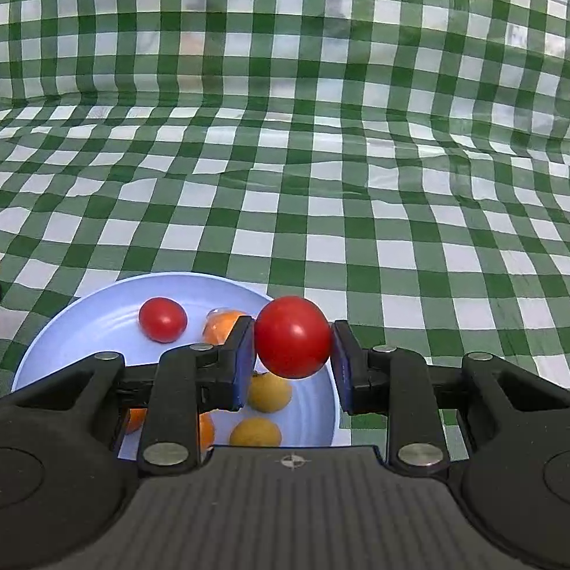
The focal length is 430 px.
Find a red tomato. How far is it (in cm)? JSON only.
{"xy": [289, 329], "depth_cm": 13.4}
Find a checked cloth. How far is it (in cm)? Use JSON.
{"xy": [421, 89], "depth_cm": 54.0}
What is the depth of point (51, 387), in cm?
7.4
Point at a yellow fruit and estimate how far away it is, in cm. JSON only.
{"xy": [254, 433], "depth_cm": 21.6}
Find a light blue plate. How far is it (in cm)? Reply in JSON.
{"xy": [100, 321], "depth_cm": 27.7}
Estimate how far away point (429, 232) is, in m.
0.391
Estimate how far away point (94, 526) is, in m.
0.039
